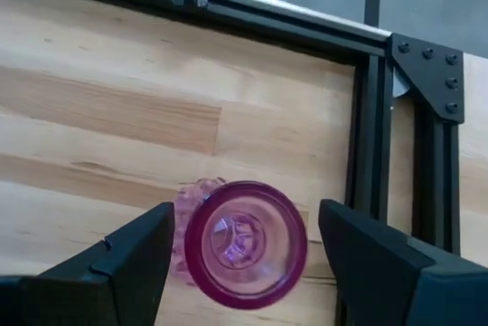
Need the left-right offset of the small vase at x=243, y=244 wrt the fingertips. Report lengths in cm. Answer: 0.3 left
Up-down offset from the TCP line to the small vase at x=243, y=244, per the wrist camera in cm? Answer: 0.2 down
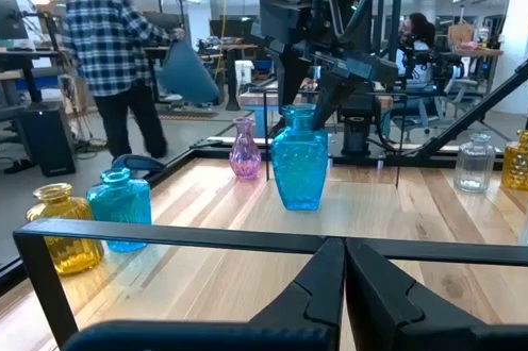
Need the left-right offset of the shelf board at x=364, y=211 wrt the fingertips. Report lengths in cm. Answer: 6.7 right
